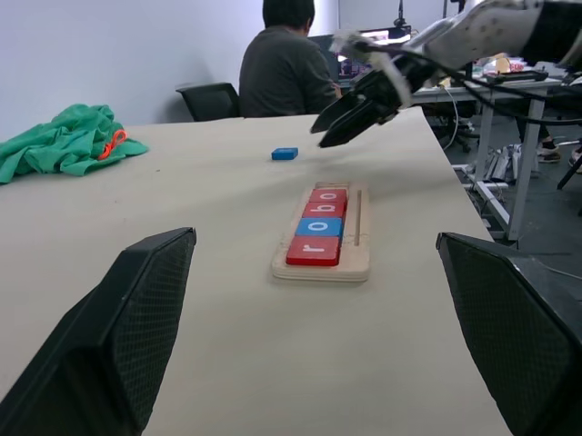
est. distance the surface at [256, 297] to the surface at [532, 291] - 0.16 m
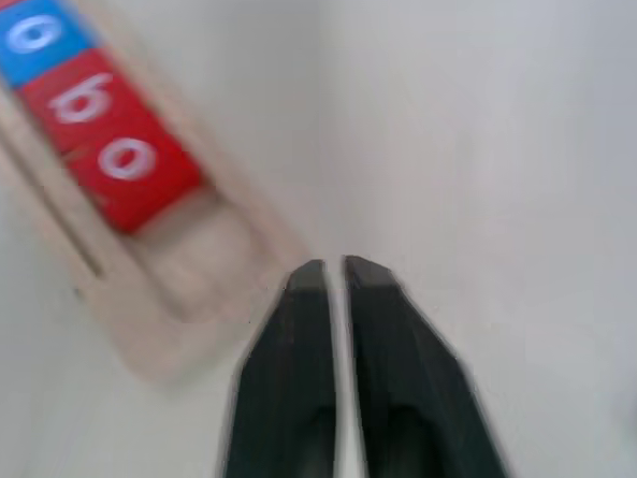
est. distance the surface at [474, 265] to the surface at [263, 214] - 0.07 m
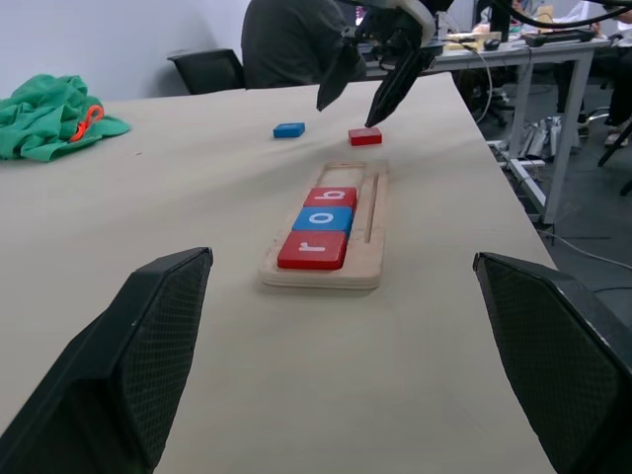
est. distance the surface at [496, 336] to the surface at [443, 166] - 0.24 m
